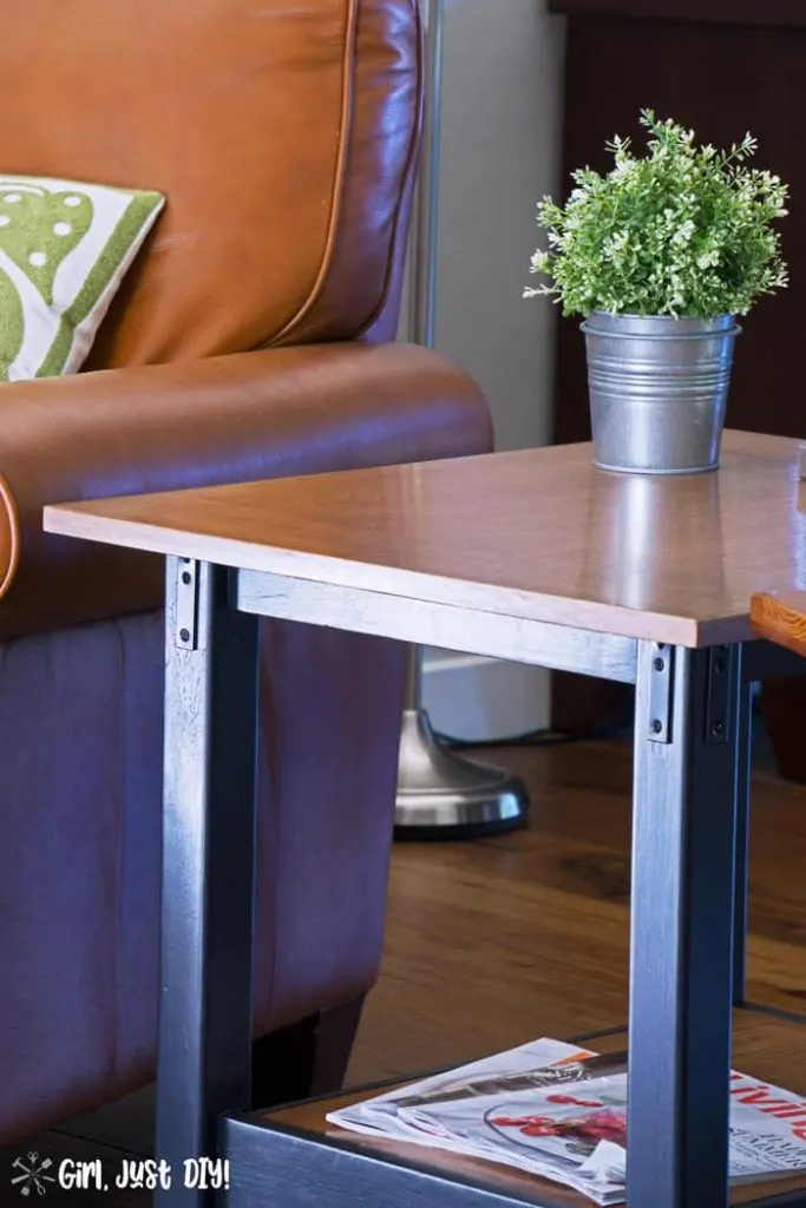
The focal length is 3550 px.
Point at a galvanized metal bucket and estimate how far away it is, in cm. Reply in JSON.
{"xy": [657, 391], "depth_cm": 269.3}
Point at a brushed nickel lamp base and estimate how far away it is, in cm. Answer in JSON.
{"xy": [449, 782], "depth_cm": 420.1}
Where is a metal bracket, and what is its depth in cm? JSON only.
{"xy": [187, 604], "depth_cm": 254.9}
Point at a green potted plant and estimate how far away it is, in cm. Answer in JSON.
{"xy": [662, 288], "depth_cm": 269.0}
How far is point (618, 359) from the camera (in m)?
2.70
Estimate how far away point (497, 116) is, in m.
4.60
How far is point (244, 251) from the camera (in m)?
3.11
